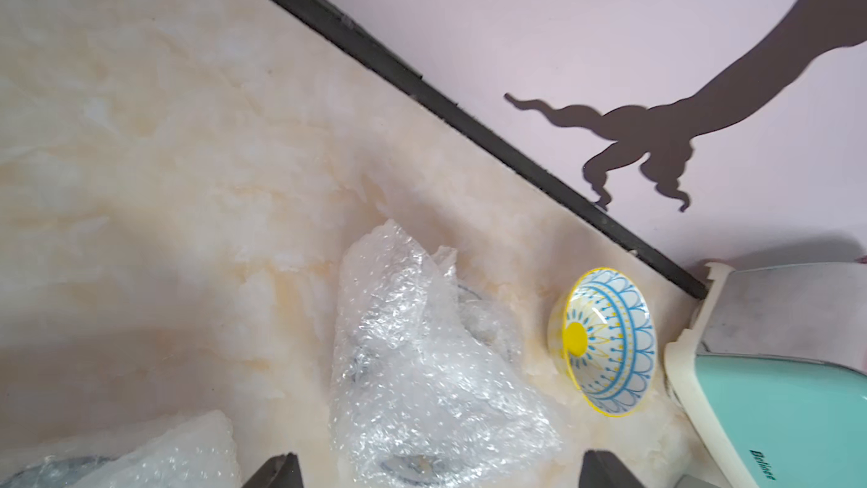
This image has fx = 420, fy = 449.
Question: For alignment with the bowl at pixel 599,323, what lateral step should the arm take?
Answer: 16.6 cm right

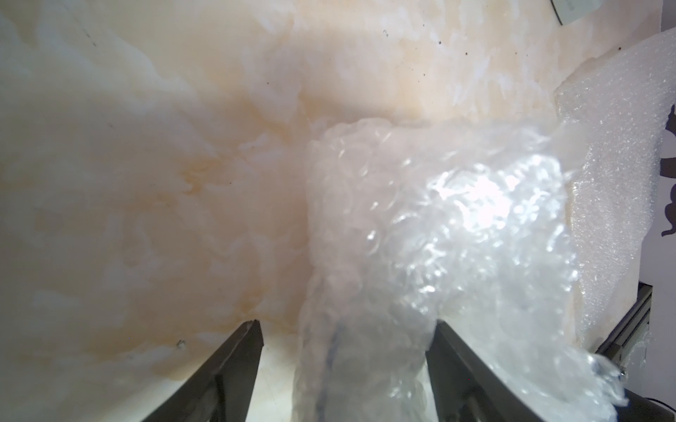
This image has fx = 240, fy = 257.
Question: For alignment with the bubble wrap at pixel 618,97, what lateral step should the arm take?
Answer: 34.7 cm right

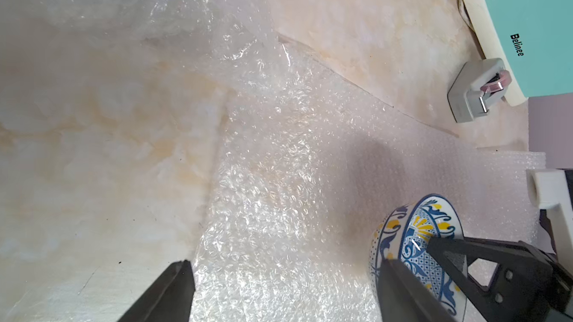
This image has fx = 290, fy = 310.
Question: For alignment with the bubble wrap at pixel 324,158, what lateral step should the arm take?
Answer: 4.2 cm right

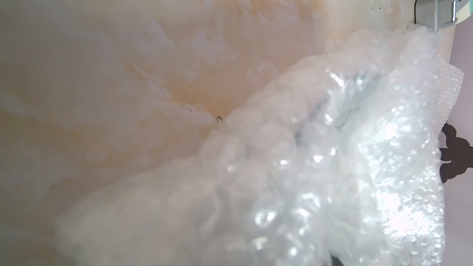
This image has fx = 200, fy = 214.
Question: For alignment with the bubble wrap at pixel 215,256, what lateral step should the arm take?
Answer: 1.5 cm left

